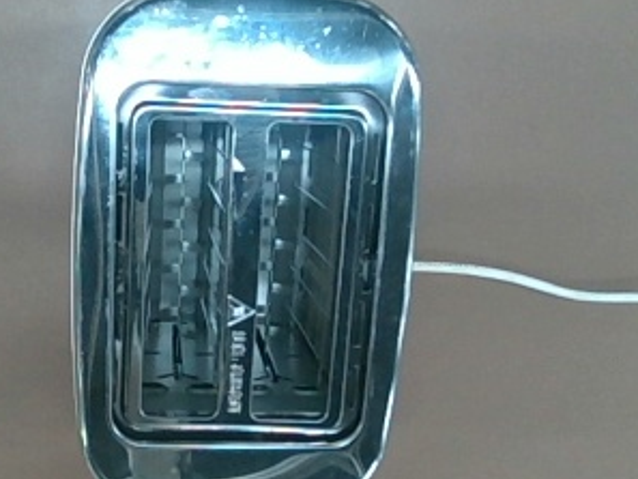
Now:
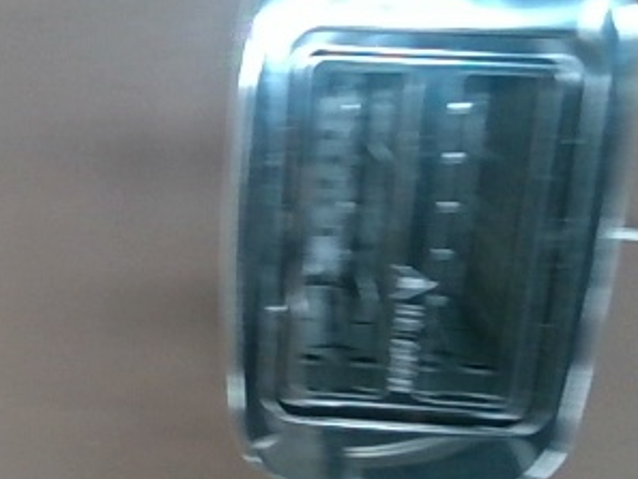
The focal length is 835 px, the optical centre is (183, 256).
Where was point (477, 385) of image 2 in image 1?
[304, 404]
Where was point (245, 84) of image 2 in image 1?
[86, 133]
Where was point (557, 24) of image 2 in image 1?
[352, 80]
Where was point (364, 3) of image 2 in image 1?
[187, 60]
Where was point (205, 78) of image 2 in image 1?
[52, 127]
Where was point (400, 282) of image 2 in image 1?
[230, 313]
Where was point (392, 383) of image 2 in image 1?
[227, 405]
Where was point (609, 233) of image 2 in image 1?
[405, 264]
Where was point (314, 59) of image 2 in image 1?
[141, 108]
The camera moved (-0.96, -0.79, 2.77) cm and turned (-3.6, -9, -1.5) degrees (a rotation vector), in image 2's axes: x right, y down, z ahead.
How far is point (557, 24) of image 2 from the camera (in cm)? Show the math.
Match in image 1: (352, 80)
Lens distortion: small
Without the rotation = (352, 80) rotated by (3.6, 9, 1.5) degrees = (504, 21)
Shift in x = 504 - 557 = -53 px
Pixels from centre = 504 - 183 = 321 px
Depth = (focal length · move right - pixels from centre · move ahead) / shift = (835 · (-0.96) - 321 · 2.77) / (-53) = (-801.6 - 889.17) / (-53) = -1690.77 / (-53) = 31.9 cm
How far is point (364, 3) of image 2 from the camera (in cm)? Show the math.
Match in image 1: (187, 60)
Lens distortion: small
Without the rotation = (187, 60) rotated by (3.6, 9, 1.5) degrees = (327, 2)
Shift in x = 327 - 364 = -37 px
Pixels from centre = 327 - 183 = 144 px
Depth = (focal length · move right - pixels from centre · move ahead) / shift = (835 · (-0.96) - 144 · 2.77) / (-37) = (-801.6 - 398.88) / (-37) = -1200.48 / (-37) = 32.4 cm
